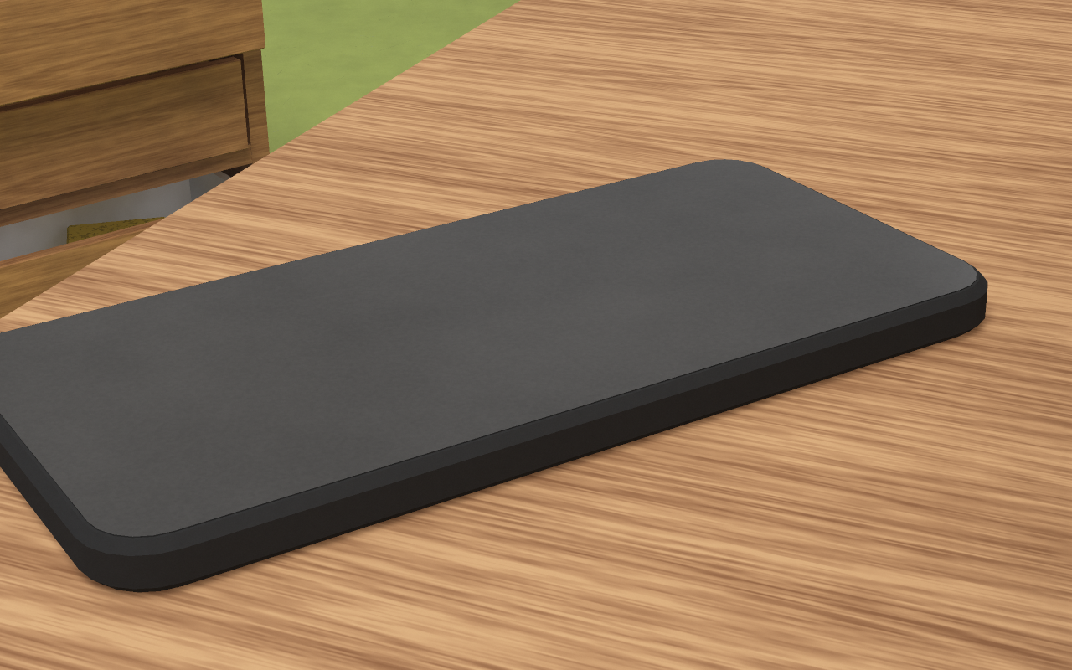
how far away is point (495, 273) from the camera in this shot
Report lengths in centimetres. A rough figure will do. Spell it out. Thirty-two centimetres
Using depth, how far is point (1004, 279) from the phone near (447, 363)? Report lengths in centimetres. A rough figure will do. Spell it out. Eleven centimetres
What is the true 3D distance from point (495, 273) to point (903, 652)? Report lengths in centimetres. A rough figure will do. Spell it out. Eleven centimetres
